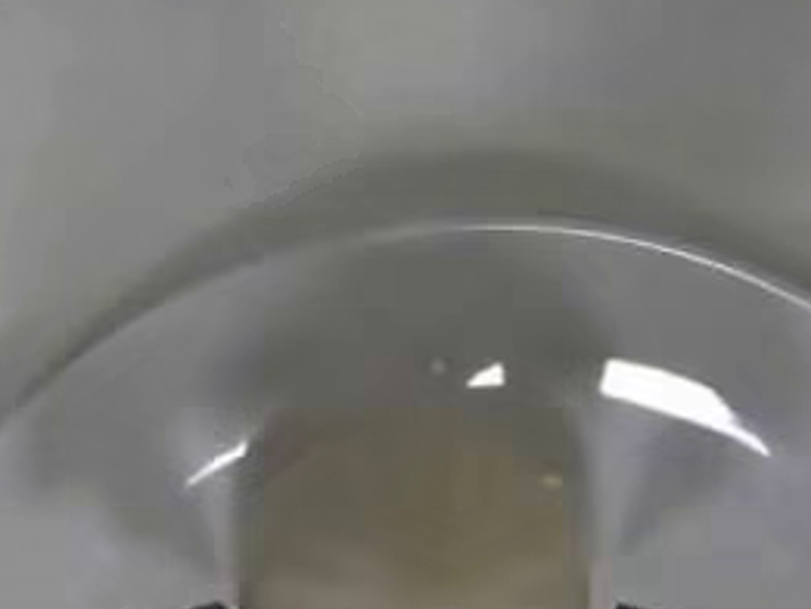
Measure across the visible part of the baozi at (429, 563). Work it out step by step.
True span ≈ 8.2 cm
Edge pixels: (240, 563), (582, 563)
Apparent span = 582 − 240 = 342 px
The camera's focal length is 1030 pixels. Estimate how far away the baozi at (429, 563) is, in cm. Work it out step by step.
Depth = focal length × true span ÷ apparent span = 1030 × 8.2 ÷ 342 = 24.7 cm
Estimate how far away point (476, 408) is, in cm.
24.6
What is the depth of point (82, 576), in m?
0.24
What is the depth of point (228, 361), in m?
0.23
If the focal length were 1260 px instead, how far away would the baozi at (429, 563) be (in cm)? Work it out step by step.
Depth = focal length × true span ÷ apparent span = 1260 × 8.2 ÷ 342 = 30.2 cm
